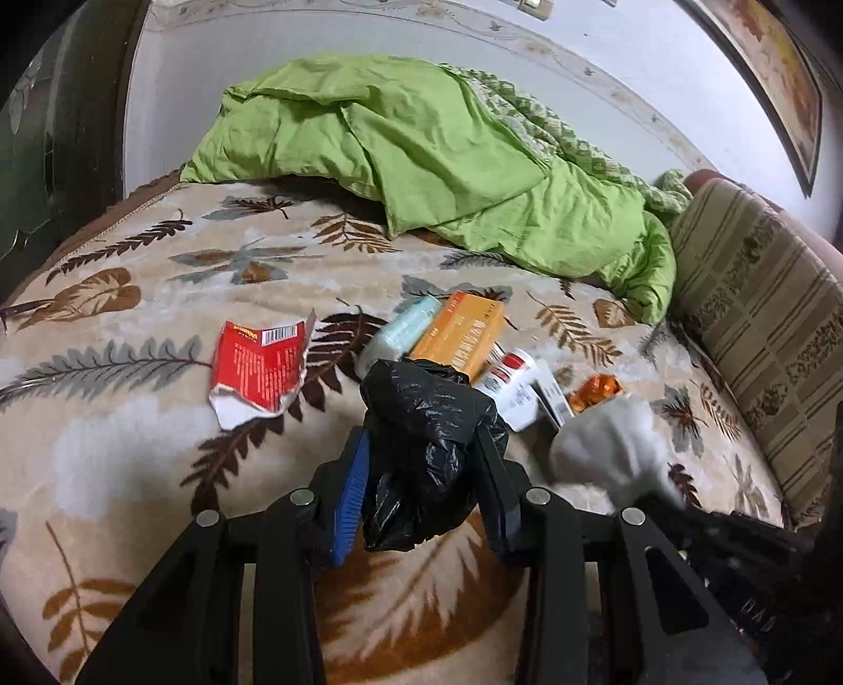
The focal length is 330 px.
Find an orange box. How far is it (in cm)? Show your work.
Location: (463, 331)
Edges: (434, 319), (491, 349)
Span in the image = √((491 - 434)² + (349 - 319)²) = 64 px
True span ≈ 5.0 cm
Distance = focal length · true span / span in the image = 330 · 5.0 / 64 = 25.8 cm
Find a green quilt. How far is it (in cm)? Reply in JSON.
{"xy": [461, 155], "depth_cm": 45.1}
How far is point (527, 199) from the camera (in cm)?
54.0
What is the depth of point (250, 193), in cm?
44.4
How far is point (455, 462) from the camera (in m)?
0.097
